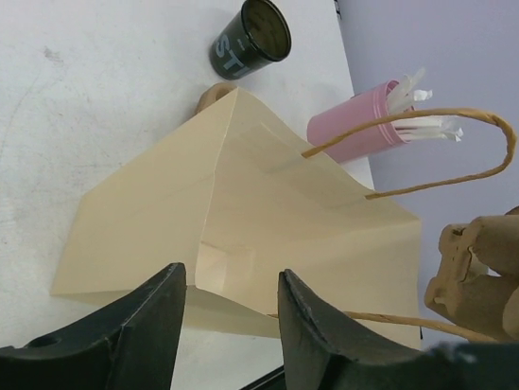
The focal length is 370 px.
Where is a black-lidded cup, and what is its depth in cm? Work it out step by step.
Pixel: (256, 38)
Edge pixels: (210, 53), (284, 21)
Apparent size = sqrt((284 - 210)**2 + (53 - 21)**2) = 81 px
Actual size ~ 11.6 cm
Distance from the camera = focal length * actual size / apparent size = 370 * 11.6 / 81 = 53.0 cm
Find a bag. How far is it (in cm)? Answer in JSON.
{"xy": [294, 213], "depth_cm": 36.5}
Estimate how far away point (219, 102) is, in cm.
21.7
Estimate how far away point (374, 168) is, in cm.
87.0
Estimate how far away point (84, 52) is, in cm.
43.2
